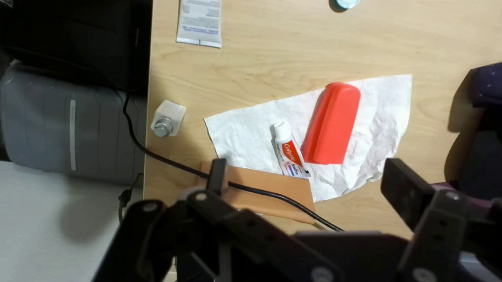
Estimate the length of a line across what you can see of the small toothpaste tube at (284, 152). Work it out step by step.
True size ~ 3.0 cm
Opposite edges: (276, 156), (296, 148)
Size in pixels = sqrt((296 - 276)**2 + (156 - 148)**2) = 22 px
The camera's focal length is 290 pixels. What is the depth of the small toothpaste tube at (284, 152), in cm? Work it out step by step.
Distance = focal length * true size / size in pixels = 290 * 3.0 / 22 = 39.5 cm
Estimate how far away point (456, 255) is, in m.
0.078
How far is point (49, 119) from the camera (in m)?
0.947
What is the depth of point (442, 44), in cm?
38.1
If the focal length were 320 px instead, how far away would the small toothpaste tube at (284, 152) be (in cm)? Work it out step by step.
Distance = focal length * true size / size in pixels = 320 * 3.0 / 22 = 43.6 cm
